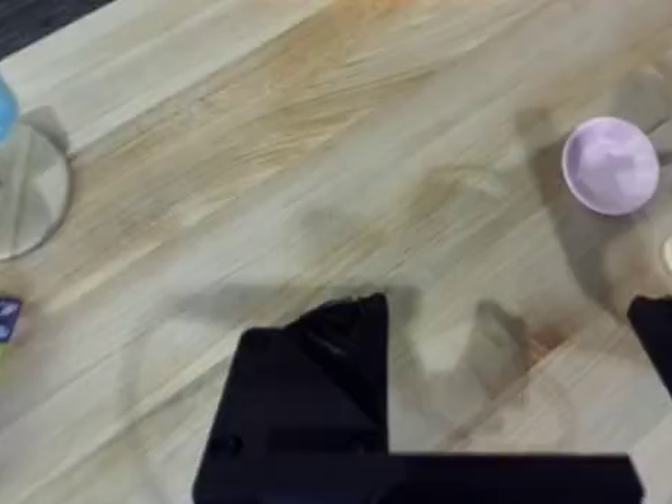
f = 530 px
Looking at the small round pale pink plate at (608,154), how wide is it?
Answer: Around 9.5 cm.
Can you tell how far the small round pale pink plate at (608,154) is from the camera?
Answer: Around 51.1 cm.
